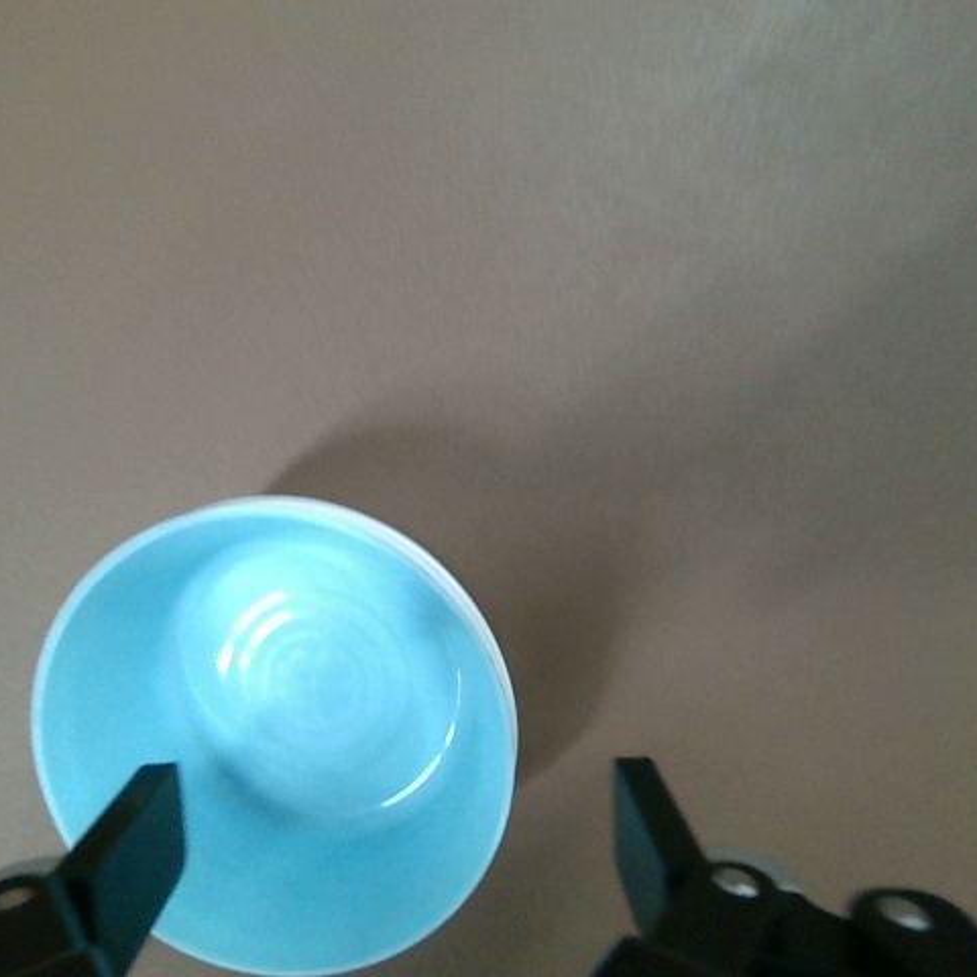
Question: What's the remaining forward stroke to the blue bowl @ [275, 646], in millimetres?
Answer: 60

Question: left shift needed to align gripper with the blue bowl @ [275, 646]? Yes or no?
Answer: Yes

